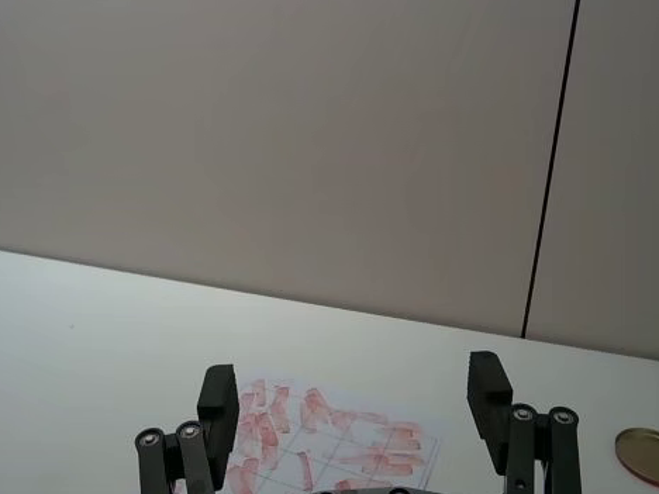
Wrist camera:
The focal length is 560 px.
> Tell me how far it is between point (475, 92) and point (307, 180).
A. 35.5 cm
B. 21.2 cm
B
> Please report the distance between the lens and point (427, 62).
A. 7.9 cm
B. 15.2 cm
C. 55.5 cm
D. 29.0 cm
C
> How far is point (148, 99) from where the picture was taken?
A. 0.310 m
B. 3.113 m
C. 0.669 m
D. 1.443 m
C
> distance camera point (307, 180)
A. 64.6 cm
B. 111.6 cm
A
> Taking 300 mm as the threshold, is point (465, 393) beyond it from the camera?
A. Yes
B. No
A
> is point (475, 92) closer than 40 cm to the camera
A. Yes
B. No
B
